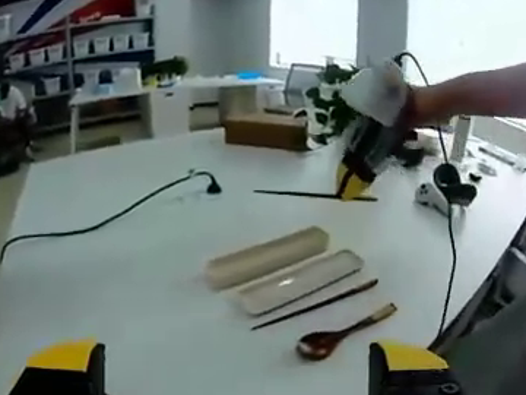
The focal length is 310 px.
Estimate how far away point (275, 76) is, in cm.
475.9
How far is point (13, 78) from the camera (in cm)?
434.9
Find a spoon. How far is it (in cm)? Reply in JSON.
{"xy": [316, 344], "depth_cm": 36.8}
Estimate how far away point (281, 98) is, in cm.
369.1
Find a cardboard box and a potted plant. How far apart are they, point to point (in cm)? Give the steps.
Cardboard box: at (262, 129), depth ≈ 114.1 cm
Potted plant: at (329, 114), depth ≈ 112.7 cm
Offset across the image ≈ 26.6 cm
Depth offset = 114.1 - 112.7 = 1.4 cm
Distance = √(offset across the image² + depth offset²) = √(26.6² + 1.4²) = 26.6 cm
